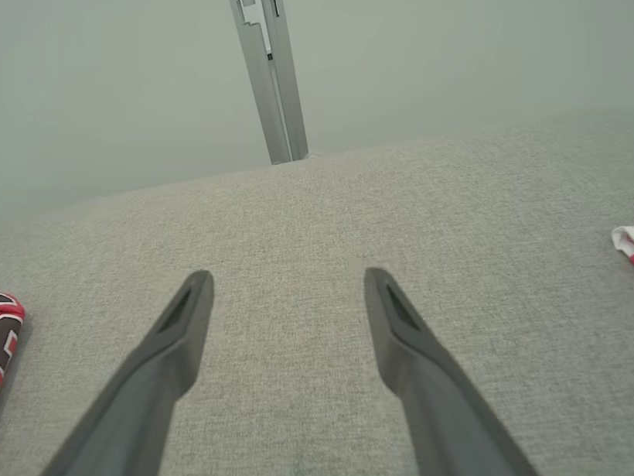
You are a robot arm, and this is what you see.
[INFO] z offset the surface at (x=328, y=90) from the surface at (x=406, y=240): 392 millimeters.
[INFO] the surface at (x=320, y=470) z distance from camera: 152 millimeters.
[INFO] the surface at (x=342, y=464) range from camera: 154 millimeters.
[INFO] the surface at (x=320, y=470) → the surface at (x=342, y=464) length: 10 millimeters.
[INFO] lens-to-surface at (x=394, y=310) distance: 90 millimeters.
[INFO] estimated depth of the surface at (x=547, y=450): 152 millimeters.
